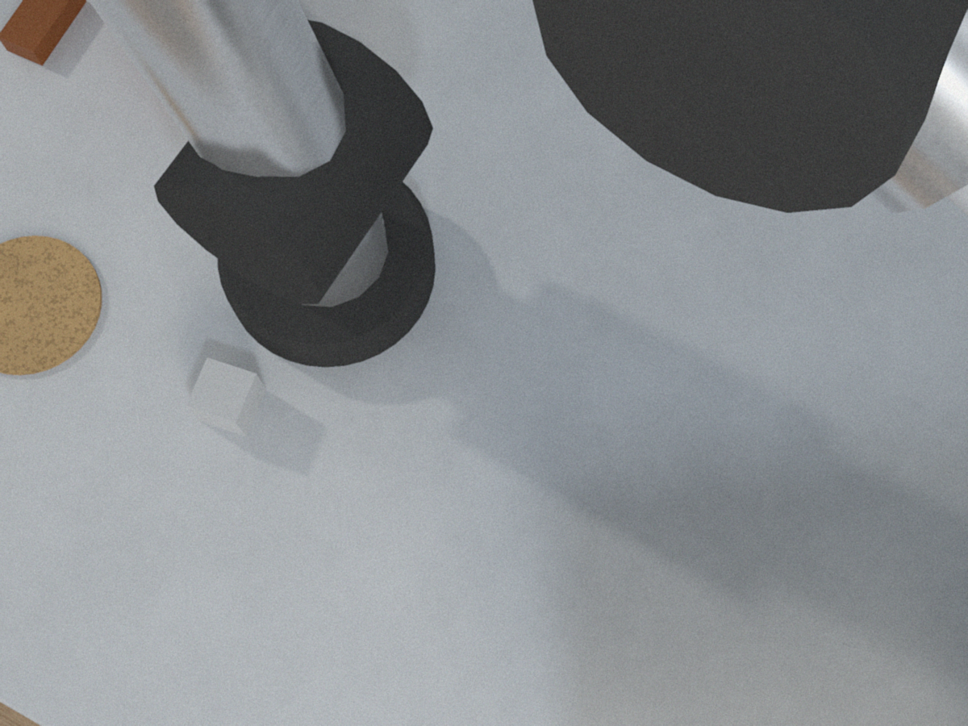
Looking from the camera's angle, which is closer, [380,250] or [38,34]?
[380,250]

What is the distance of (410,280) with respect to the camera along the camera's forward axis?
0.716m

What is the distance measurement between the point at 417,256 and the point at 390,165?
11.9 centimetres

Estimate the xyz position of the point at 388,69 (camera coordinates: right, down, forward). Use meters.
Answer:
(-0.048, -0.147, 0.594)

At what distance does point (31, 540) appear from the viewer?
0.702 metres

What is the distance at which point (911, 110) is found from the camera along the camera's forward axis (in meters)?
0.270

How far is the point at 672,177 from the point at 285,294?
0.280 meters

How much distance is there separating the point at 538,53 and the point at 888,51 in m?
0.570

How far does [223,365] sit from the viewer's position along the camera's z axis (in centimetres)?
70.3

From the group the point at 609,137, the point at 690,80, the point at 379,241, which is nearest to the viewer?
the point at 690,80

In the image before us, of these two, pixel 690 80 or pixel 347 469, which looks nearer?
pixel 690 80

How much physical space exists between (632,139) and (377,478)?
41.0 centimetres

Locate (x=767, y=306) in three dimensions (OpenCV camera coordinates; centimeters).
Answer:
(17.8, -3.6, 74.6)

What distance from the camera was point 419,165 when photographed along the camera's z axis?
0.781 m

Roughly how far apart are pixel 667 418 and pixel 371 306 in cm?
19.2

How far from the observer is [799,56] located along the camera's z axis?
26.9 centimetres

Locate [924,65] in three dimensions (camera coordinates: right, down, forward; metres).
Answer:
(0.100, -0.067, 0.269)

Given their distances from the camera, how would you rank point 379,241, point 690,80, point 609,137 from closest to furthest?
point 690,80
point 379,241
point 609,137

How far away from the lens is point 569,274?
0.754m

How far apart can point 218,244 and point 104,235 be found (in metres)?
0.175

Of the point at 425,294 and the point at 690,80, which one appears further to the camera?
the point at 425,294

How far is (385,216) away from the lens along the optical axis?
0.730m

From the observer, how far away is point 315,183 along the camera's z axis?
0.576 meters
